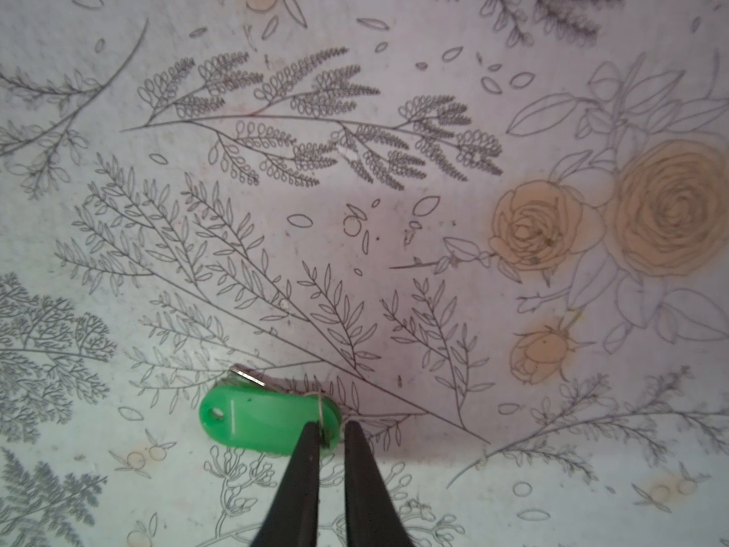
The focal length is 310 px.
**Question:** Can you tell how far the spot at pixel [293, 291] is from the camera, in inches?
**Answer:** 3.9 inches

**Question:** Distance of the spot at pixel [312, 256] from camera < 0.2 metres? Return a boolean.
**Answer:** True

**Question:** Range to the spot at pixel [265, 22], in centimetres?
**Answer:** 8.5 centimetres

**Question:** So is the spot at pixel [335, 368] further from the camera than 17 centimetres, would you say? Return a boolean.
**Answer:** False

